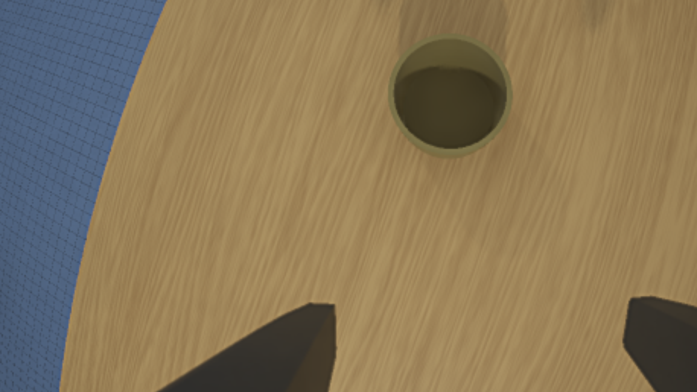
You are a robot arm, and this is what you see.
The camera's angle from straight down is 11°.
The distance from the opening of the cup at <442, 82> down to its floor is 0.04 meters.
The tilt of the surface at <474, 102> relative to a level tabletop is 0°.
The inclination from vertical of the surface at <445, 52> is 3°.
